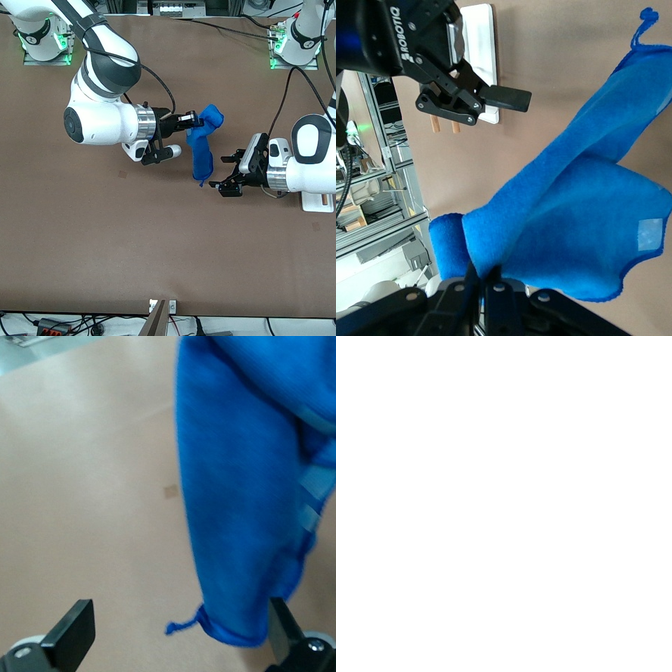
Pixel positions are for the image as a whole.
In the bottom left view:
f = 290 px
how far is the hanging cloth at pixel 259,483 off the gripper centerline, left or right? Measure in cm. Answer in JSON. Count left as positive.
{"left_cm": -4}
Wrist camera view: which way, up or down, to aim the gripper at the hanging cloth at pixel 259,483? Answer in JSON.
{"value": "up"}
